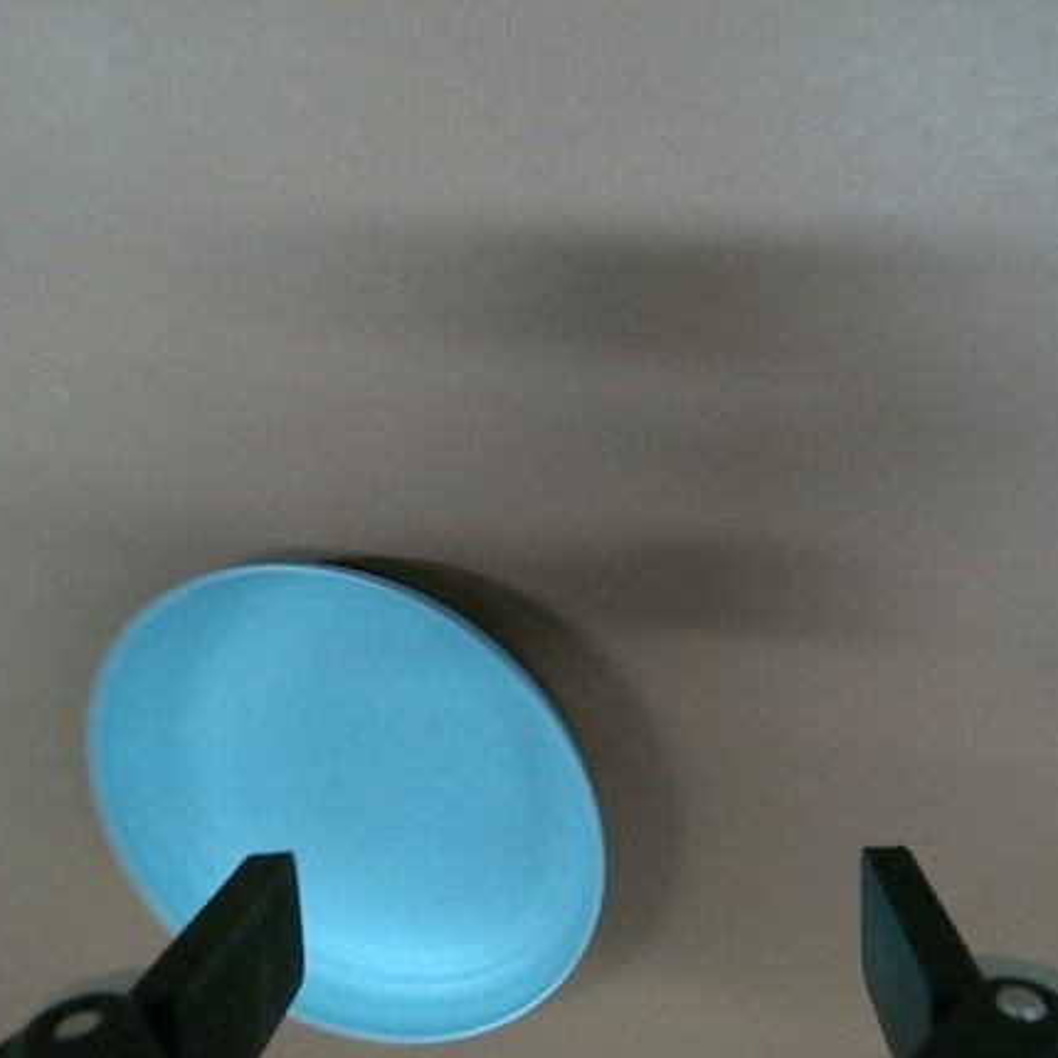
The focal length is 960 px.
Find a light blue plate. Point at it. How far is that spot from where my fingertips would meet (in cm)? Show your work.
Where the fingertips would meet: at (584, 861), depth ≈ 16.4 cm
Light blue plate: at (304, 709), depth ≈ 35.9 cm
Forward = object depth - fingertip depth = 35.9 - 16.4 = 19.5 cm
Right of the fingertips ≈ -11.9 cm
Down from the fingertips ≈ 1.4 cm
Distance = √(forward² + right² + down²) = √(19.5² + (-11.9)² + 1.4²) = 22.9 cm
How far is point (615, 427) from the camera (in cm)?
30.3
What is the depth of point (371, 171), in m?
0.294
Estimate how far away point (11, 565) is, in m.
0.372
